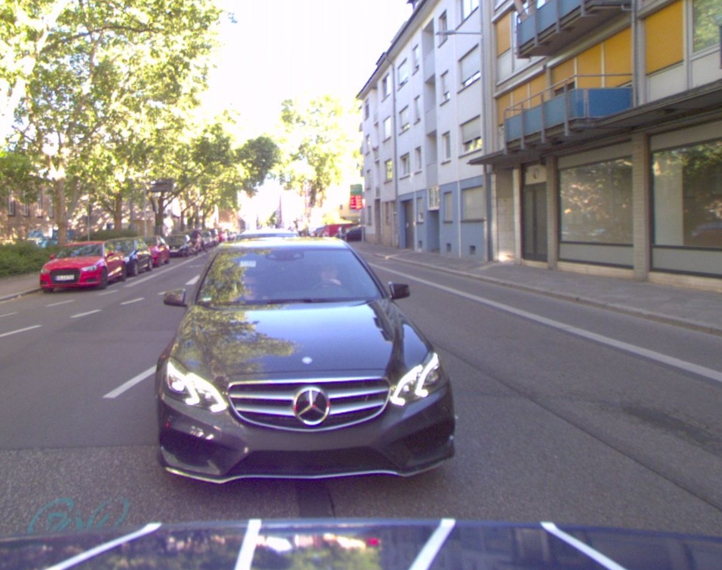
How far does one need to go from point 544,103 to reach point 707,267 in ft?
25.5

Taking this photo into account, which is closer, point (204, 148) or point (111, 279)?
point (111, 279)

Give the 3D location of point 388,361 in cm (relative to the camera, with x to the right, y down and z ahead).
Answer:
(12, 46, 363)

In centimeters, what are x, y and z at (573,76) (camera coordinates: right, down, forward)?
(568, -584, 1679)

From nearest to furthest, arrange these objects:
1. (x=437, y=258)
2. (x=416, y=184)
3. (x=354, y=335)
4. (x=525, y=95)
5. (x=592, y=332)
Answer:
(x=354, y=335)
(x=592, y=332)
(x=525, y=95)
(x=437, y=258)
(x=416, y=184)

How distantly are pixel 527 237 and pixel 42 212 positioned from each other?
55.2 metres

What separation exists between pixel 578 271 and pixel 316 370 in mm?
15203

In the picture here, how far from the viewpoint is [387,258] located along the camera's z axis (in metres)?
30.0

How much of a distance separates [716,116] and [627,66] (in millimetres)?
3398

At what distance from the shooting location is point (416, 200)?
108 feet

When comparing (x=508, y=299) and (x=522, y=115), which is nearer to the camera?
(x=508, y=299)

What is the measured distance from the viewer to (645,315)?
11179 millimetres

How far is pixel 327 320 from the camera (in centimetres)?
444

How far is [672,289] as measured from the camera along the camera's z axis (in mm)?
13665

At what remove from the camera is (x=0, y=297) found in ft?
46.1

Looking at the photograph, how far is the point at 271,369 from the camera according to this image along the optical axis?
10.9 feet

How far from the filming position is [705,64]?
488 inches

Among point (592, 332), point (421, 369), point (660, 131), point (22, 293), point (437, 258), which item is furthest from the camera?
point (437, 258)

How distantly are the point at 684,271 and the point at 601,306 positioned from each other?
2.51 m

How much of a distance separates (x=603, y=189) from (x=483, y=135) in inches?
234

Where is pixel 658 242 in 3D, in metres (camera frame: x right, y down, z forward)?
(6.41, -1.04, 14.21)

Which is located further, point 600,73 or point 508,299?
point 600,73

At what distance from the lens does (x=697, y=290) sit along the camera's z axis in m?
13.0
